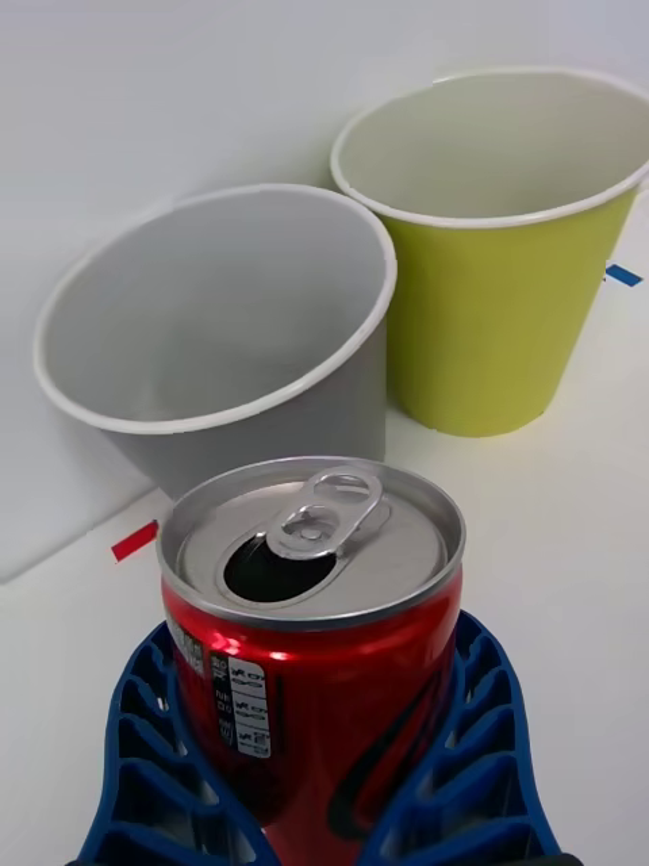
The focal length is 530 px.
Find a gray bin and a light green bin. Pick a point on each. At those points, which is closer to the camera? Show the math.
Gray bin: at (225, 338), depth: about 41.2 cm
Light green bin: at (494, 252), depth: about 30.2 cm
Comparison: 30.2 < 41.2
Closer: light green bin
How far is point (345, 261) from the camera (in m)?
0.339
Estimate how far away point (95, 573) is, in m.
0.467
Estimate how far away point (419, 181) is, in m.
0.441
